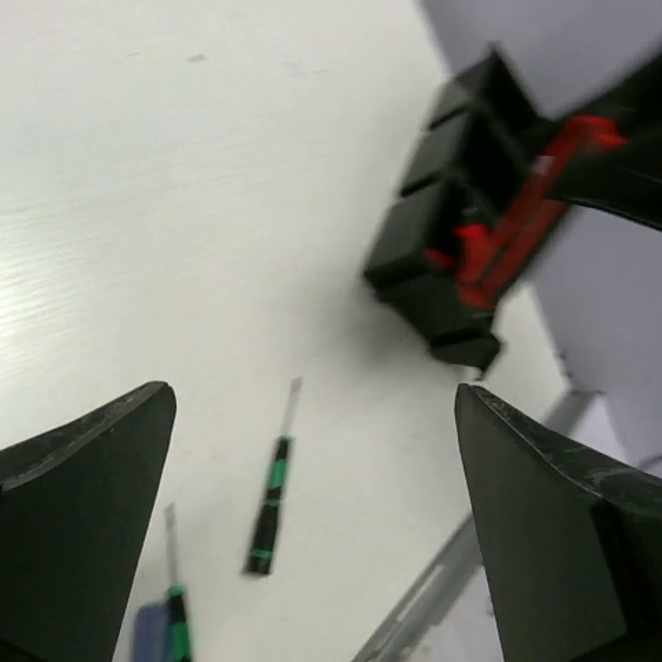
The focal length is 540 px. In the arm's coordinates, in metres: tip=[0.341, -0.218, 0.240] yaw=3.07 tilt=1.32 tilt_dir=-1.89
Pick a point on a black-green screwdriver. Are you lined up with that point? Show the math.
Black-green screwdriver: at (261, 555)
Where the gripper would land if lowered vertically: (59, 461)
Gap right in the picture ≈ 0.134 m
Gap up in the picture ≈ -0.053 m
Picture right, in the arm's axes = (cos(yaw), sin(yaw)) = (cos(3.07), sin(3.07)) = (-0.997, 0.072)
Picture up, in the arm's axes = (-sin(yaw), cos(yaw)) = (-0.072, -0.997)
Move = gap right × picture right + gap up × picture up = 0.134 × (-0.997, 0.072) + (-0.053) × (-0.072, -0.997) = (-0.130, 0.062) m
Target = tip + move = (0.341, -0.218) + (-0.130, 0.062) = (0.211, -0.156) m
Distance to move = √((-0.130)² + 0.062²) = 0.144 m
Lined up (within 0.02 m)? 0.144 ≥ 0.02, so no
